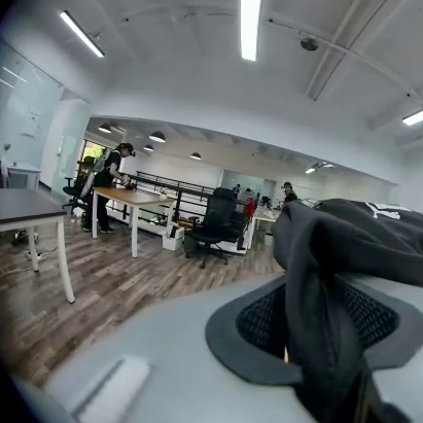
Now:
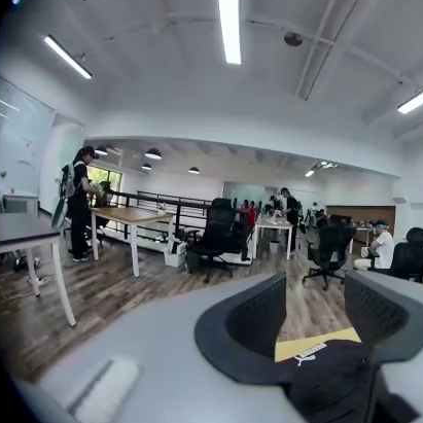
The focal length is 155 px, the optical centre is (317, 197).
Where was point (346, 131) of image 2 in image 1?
[350, 134]
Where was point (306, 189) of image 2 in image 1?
[304, 185]
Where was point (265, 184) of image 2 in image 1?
[264, 176]
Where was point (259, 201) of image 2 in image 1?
[258, 192]
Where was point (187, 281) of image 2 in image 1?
[184, 265]
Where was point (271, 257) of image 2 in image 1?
[265, 249]
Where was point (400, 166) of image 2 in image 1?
[399, 174]
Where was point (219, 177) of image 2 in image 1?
[220, 165]
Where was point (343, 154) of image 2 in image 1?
[344, 157]
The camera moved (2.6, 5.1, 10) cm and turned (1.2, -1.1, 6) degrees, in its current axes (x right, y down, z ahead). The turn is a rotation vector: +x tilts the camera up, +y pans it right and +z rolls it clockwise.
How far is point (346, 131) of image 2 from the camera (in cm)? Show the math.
In image 1: (350, 134)
Lens distortion: too large to triangulate
Estimated depth ≈ 334.0 cm
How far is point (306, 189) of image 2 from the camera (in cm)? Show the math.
In image 1: (304, 185)
Lens distortion: small
Corrected for the turn = (304, 185) rotated by (-1.2, 1.1, -6) degrees = (306, 190)
Disparity in y = 190 - 189 = 1 px, too small to triangulate
Estimated depth ≈ 552.6 cm
